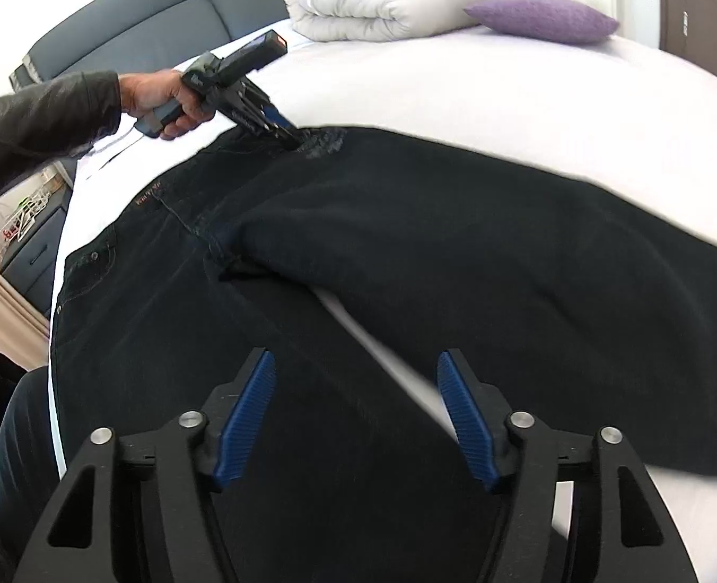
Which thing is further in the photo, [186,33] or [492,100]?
[186,33]

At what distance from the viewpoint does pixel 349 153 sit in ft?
1.212

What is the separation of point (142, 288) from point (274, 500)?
26.7 centimetres

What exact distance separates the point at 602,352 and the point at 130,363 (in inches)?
14.62

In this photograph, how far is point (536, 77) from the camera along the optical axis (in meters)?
0.484

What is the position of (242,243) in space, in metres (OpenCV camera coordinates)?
(-0.106, -0.043, 0.286)

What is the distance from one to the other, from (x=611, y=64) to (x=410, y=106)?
0.675 metres

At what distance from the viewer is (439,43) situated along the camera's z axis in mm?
737

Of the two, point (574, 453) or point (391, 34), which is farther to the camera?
point (391, 34)

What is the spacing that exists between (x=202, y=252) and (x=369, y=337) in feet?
0.673

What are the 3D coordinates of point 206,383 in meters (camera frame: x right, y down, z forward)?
(-0.112, 0.069, 0.220)

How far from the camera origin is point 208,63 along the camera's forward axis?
0.356 m

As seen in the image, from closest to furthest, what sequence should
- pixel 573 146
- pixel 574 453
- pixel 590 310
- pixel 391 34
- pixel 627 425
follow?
1. pixel 574 453
2. pixel 627 425
3. pixel 590 310
4. pixel 573 146
5. pixel 391 34

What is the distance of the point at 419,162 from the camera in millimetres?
326

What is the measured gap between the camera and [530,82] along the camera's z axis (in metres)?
0.470

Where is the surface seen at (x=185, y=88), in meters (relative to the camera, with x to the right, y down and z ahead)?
(-0.247, -0.282, 0.356)

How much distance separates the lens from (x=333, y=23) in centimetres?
97.6

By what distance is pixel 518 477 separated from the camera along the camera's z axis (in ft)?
0.196

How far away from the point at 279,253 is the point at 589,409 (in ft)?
0.823

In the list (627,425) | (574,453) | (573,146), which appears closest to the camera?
(574,453)

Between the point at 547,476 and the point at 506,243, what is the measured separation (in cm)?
20.5

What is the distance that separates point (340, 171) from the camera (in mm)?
348
